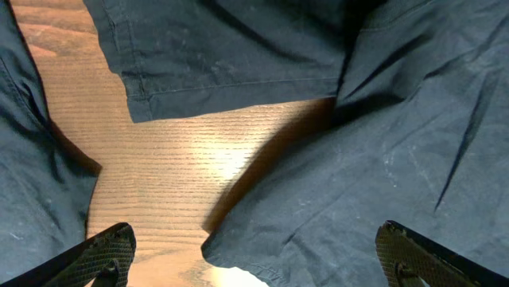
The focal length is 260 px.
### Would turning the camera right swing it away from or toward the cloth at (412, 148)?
toward

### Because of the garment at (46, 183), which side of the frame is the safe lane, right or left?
right

